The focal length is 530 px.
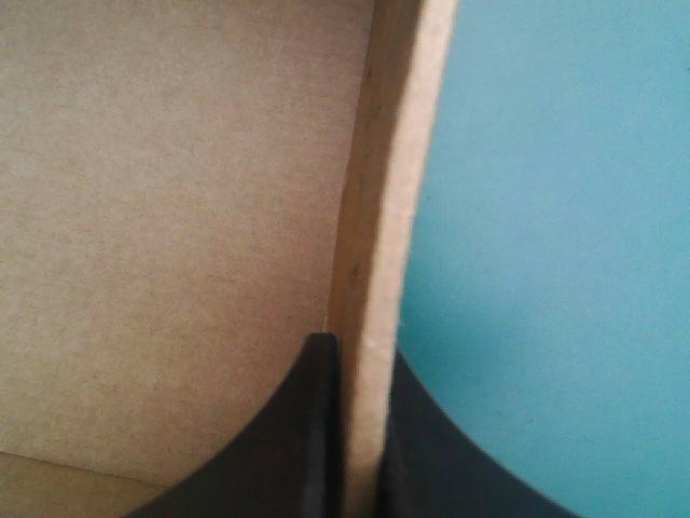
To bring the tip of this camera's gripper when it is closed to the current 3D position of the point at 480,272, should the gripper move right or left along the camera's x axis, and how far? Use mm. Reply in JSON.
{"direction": "right", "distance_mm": 43}

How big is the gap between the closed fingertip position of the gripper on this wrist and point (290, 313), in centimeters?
5.0

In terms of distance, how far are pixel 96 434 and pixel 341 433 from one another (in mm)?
127

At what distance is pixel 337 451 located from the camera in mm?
88

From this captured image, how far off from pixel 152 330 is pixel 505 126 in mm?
133

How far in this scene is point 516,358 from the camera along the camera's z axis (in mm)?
173

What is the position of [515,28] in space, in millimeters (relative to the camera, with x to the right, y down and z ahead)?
(56, -66, 174)

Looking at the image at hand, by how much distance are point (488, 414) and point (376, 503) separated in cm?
10.5

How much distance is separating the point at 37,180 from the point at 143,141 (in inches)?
1.51

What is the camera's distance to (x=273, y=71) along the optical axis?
0.168 m

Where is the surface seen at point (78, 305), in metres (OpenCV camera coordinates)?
(-0.088, 0.024, 0.177)

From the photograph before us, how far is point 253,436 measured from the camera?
0.079 m

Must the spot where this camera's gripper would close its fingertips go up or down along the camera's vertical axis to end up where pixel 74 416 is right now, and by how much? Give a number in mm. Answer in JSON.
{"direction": "down", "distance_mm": 29}

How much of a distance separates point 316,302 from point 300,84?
6.9cm

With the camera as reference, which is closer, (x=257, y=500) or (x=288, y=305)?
(x=257, y=500)

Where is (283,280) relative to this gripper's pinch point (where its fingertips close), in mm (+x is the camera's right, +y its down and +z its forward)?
(-21, -18, 46)

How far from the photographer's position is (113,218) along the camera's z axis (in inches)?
6.86

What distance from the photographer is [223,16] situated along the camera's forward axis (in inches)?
6.65

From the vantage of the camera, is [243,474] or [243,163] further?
[243,163]

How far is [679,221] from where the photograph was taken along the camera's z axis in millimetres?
170

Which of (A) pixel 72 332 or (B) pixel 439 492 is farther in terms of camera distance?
(A) pixel 72 332

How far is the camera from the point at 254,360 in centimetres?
17.2

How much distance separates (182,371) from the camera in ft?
0.572

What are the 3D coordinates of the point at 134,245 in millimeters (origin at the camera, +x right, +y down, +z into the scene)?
(-68, 4, 174)

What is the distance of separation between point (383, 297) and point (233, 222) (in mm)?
101
